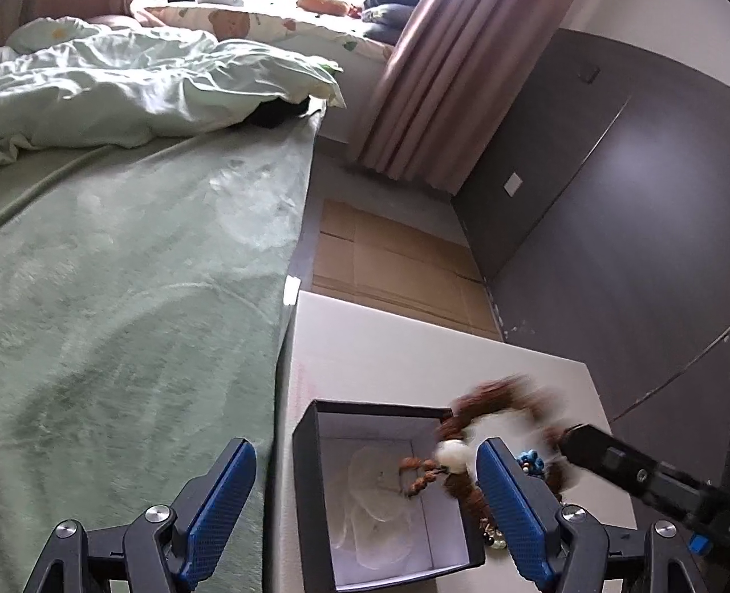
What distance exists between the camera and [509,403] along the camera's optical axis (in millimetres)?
156

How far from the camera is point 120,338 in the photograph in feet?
0.75

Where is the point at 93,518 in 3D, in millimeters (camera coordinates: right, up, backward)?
(-173, -130, -137)

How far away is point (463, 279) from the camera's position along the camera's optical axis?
135.7 cm

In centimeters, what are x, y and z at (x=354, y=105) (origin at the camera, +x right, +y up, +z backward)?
(-4.8, 92.4, -150.7)

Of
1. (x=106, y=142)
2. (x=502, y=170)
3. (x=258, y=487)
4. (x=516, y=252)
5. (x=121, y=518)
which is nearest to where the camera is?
(x=121, y=518)

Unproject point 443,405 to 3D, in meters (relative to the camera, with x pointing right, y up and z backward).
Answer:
(0.074, -0.101, -0.311)

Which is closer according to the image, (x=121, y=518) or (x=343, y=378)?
(x=121, y=518)

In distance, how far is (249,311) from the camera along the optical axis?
0.30m

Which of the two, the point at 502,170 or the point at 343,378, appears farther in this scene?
the point at 502,170

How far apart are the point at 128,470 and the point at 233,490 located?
0.16 m

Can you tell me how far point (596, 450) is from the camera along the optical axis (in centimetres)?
11.8

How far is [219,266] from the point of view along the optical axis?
323 millimetres

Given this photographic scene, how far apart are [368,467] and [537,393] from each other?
250 millimetres

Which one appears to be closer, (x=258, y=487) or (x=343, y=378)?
(x=258, y=487)

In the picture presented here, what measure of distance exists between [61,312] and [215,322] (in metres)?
0.15

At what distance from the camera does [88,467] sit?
0.16 meters

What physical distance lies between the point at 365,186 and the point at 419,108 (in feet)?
1.48

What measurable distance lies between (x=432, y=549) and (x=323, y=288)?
0.87 meters

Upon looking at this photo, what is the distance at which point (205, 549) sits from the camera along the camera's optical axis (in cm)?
6.1

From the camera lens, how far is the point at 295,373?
0.28 meters

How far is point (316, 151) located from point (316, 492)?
5.672 ft

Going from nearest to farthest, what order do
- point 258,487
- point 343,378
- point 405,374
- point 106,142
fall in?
1. point 258,487
2. point 343,378
3. point 405,374
4. point 106,142
